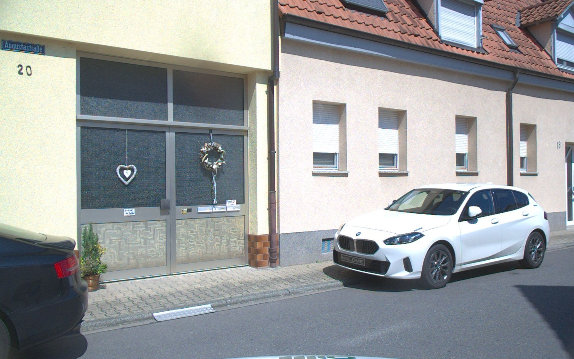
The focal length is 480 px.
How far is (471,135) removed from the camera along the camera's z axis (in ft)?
39.6

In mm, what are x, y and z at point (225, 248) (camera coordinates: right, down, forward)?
(-1140, 1178, 8320)

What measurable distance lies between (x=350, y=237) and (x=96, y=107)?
4229 millimetres

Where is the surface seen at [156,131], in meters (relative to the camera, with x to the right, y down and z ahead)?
(-2.14, -0.68, 7.65)

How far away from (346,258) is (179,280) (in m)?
2.63

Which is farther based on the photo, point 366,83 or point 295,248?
point 366,83

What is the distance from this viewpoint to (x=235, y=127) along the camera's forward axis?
835 centimetres

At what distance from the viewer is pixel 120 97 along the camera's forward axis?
739cm

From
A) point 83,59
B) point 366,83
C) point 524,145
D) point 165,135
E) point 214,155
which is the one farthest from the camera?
point 524,145

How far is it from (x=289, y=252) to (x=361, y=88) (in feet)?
11.4

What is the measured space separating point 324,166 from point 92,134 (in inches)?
169

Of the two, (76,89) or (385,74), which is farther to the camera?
(385,74)

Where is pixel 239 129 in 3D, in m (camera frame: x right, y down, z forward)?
(-0.92, -0.78, 8.47)

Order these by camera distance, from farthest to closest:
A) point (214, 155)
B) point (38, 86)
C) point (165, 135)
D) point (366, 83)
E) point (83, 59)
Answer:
point (366, 83) → point (214, 155) → point (165, 135) → point (83, 59) → point (38, 86)

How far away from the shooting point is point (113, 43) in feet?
22.6

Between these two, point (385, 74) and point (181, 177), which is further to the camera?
point (385, 74)

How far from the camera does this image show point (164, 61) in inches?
300

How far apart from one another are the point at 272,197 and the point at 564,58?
11.1 metres

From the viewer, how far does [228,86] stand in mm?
8452

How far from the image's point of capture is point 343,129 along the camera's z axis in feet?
31.5

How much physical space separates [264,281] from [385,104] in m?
4.36

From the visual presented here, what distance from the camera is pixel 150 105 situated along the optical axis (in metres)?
7.63

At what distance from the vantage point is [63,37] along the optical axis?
6.50 m
